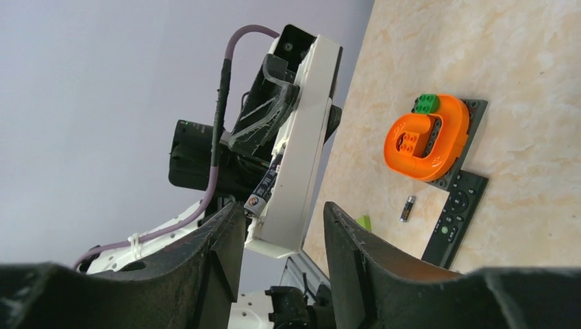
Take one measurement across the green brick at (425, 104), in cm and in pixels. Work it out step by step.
True span ≈ 3.8 cm
Edge pixels: (414, 104), (440, 104)
Span in pixels = 440 - 414 = 26 px
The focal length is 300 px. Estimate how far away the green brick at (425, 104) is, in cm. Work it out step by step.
Distance from the camera = focal length · true span / span in pixels = 300 · 3.8 / 26 = 43.8 cm
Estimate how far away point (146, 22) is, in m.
0.65
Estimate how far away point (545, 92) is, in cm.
32.1
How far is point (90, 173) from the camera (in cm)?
65.4
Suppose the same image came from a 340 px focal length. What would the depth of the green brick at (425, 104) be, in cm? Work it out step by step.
Distance from the camera = focal length · true span / span in pixels = 340 · 3.8 / 26 = 49.7 cm
